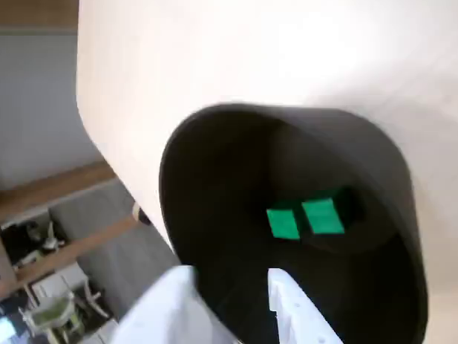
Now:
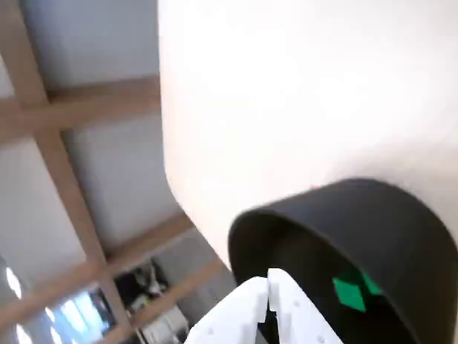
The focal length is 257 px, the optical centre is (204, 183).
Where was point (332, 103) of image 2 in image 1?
[317, 45]
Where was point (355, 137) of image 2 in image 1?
[333, 87]
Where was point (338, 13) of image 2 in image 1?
out of view
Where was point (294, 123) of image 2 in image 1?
[267, 66]
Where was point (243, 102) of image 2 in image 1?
[211, 35]
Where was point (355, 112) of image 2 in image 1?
[339, 57]
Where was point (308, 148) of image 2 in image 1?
[278, 97]
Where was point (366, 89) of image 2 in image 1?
[357, 31]
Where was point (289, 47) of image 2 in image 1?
out of view
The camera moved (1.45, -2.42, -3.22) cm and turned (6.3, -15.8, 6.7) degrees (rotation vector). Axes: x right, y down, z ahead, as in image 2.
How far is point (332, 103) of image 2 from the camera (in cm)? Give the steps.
Same point in image 1: (317, 45)
Lens distortion: small
With the camera's turn undone = (317, 45) rotated by (-6.3, 15.8, -6.7) degrees = (387, 43)
Shift in y = 43 − 103 = -60 px
Pixels from centre = 43 − 183 = -140 px
Depth = (focal length × move down − pixels from centre × move ahead) / shift = (257 × (-2.42) − (-140) × (-3.22)) / (-60) = (-621.94 − 450.8) / (-60) = -1072.74 / (-60) = 17.9 cm
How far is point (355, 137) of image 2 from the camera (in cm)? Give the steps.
Same point in image 1: (333, 87)
Lens distortion: small
With the camera's turn undone = (333, 87) rotated by (-6.3, 15.8, -6.7) degrees = (417, 82)
Shift in x = 417 − 355 = 62 px
Pixels from centre = 417 − 204 = 213 px
Depth = (focal length × move right − pixels from centre × move ahead) / shift = (257 × 1.45 − 213 × (-3.22)) / 62 = (372.65 − (-685.86)) / 62 = 1058.51 / 62 = 17.1 cm
